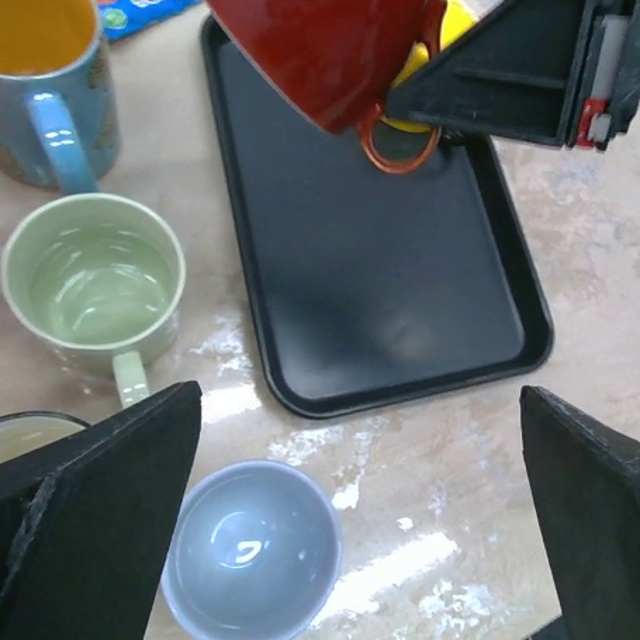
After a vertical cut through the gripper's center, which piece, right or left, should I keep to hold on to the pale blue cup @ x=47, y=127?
left
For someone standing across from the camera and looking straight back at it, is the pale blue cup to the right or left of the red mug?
right
